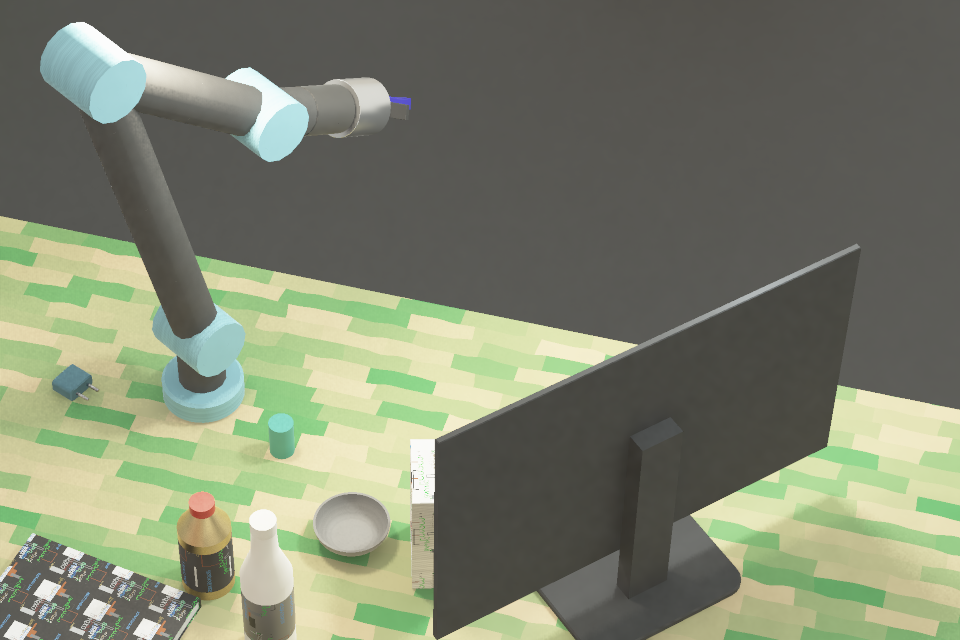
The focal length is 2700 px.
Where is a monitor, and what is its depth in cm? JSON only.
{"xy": [638, 464], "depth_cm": 301.1}
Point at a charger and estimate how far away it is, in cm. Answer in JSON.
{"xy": [73, 383], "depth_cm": 338.9}
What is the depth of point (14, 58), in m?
4.80
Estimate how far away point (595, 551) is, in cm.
312.5
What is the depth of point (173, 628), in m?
3.13
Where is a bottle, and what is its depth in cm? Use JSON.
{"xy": [205, 548], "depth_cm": 311.3}
